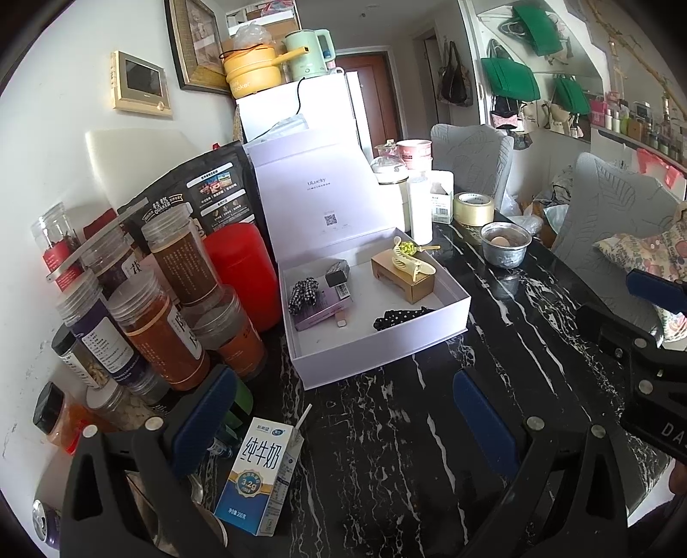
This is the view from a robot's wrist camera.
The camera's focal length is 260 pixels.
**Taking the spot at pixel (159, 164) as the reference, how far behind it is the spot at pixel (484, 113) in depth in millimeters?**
986

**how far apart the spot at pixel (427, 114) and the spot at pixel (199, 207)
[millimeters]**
3179

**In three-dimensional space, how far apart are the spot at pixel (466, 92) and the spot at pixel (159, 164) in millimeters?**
2207

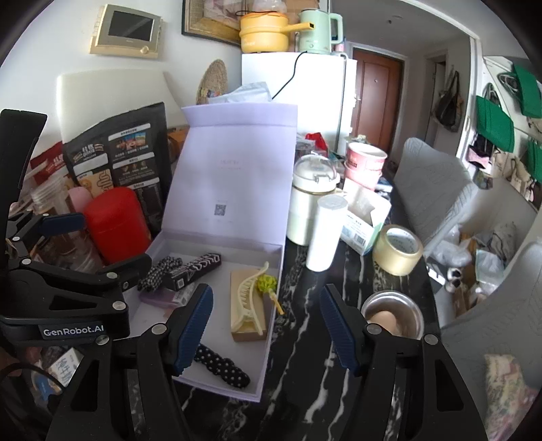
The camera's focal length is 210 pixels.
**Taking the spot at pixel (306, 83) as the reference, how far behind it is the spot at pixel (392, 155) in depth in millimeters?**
2204

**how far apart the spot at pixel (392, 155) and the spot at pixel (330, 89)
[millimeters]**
2982

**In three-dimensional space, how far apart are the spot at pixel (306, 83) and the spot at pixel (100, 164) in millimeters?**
799

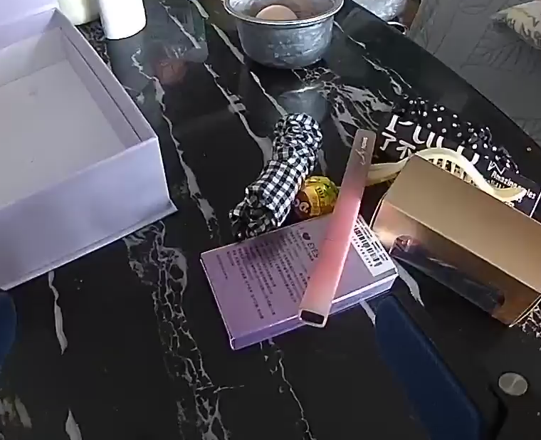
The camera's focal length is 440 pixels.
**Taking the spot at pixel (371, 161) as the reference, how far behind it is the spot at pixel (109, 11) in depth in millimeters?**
115

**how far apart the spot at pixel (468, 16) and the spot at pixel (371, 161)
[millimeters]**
370

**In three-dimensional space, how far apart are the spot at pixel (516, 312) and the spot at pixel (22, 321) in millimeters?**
259

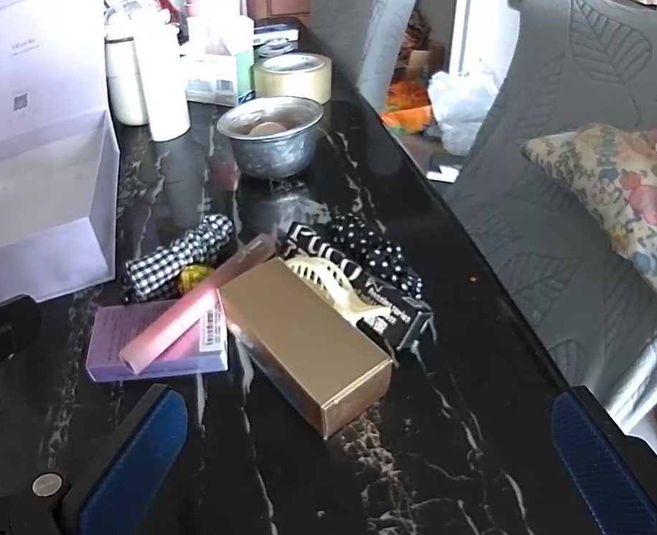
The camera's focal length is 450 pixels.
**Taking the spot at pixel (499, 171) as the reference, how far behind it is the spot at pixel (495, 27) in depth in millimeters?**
1254

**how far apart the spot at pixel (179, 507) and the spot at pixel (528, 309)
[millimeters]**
389

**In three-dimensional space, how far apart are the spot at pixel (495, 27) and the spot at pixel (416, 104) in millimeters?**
553

